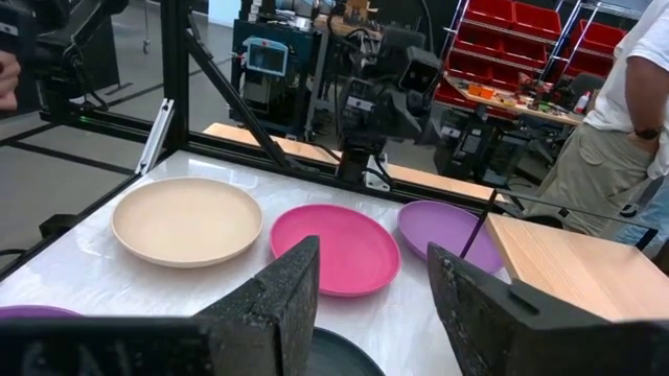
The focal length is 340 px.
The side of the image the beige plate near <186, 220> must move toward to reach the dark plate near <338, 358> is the right.
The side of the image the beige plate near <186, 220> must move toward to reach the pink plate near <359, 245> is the right.
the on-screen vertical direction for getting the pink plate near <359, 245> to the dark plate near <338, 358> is down
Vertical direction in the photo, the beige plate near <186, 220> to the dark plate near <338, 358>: down.
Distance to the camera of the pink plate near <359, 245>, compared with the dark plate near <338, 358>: farther.
